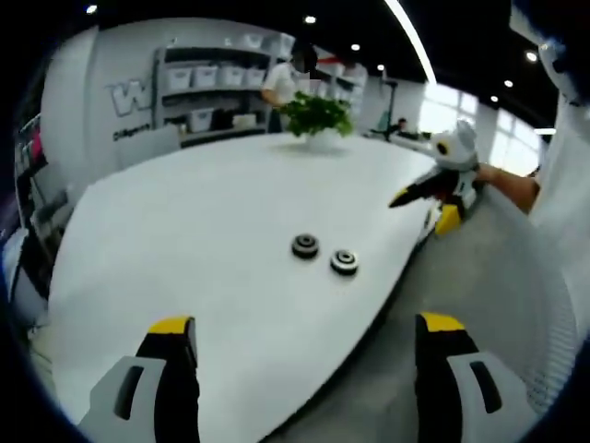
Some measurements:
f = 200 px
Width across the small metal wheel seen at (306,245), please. 0.040 metres.
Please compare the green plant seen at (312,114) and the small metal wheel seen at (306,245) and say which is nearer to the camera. The small metal wheel.
